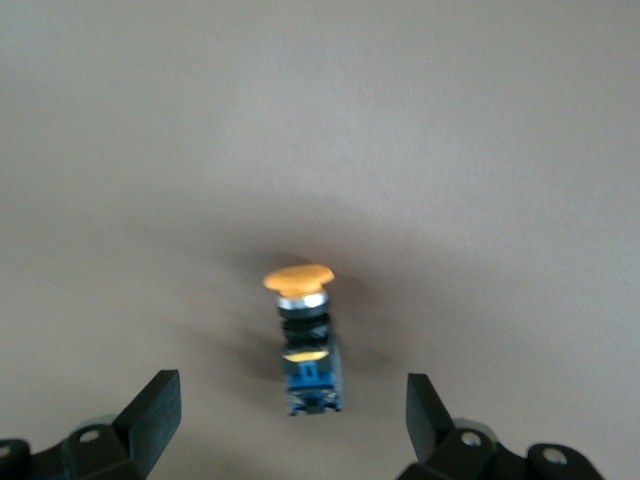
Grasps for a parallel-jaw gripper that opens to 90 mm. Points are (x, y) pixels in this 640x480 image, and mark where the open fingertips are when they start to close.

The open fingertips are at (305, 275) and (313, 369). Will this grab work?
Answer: No

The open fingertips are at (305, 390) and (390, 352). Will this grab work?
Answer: No

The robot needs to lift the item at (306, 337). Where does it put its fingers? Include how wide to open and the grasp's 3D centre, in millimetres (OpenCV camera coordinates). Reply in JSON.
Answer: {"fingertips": [[270, 337], [351, 326]], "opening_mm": 50, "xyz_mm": [-7, 55, 234]}

